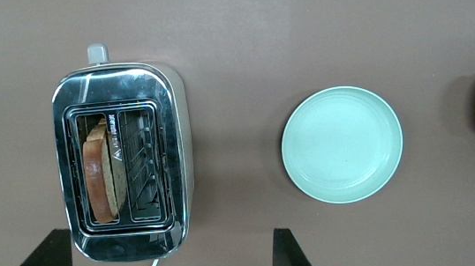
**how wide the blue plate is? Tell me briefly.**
Looks like 0.198 m.

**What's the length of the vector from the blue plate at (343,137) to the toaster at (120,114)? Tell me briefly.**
It's about 0.381 m.

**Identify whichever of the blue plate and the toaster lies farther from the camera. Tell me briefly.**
the blue plate

